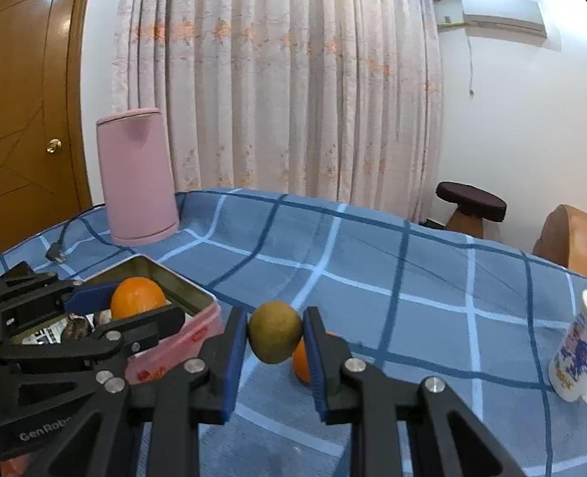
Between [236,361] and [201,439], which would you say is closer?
[236,361]

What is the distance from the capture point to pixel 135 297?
12.6 cm

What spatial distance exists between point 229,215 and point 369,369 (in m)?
0.404

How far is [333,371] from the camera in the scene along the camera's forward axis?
7.4cm

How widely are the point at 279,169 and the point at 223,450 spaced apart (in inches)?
49.88

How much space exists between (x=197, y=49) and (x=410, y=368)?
1225 millimetres

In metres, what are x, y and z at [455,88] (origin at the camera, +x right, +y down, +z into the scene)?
(1.517, -1.380, 1.825)

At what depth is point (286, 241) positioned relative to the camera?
1.303ft

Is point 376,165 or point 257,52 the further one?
point 376,165

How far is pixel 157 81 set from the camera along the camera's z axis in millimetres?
802

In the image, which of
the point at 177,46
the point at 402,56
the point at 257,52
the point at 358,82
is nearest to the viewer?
the point at 177,46

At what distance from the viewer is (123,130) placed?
12.71 inches

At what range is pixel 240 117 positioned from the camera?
1.095m

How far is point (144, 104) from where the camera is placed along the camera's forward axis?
2.620 ft

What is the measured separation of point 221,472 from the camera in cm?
11.9

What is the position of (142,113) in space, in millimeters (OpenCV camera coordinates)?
(-230, -199, 332)

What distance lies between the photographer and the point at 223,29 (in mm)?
839

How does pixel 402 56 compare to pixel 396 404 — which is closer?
pixel 396 404

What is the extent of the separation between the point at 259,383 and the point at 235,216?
30.1 centimetres

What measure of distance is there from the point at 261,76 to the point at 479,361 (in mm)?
1307

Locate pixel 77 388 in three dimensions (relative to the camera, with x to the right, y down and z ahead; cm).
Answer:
(-7.1, 5.0, 5.6)

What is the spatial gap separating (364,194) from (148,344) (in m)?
1.783

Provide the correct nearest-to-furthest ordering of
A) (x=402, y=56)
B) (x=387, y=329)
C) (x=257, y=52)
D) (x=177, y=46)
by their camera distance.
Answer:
(x=387, y=329) → (x=177, y=46) → (x=257, y=52) → (x=402, y=56)
